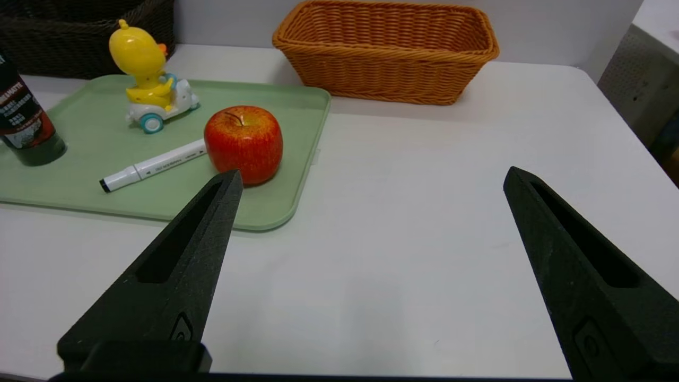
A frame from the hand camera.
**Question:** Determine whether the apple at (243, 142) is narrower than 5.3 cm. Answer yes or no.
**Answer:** no

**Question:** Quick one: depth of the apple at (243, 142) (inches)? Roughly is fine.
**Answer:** 13 in

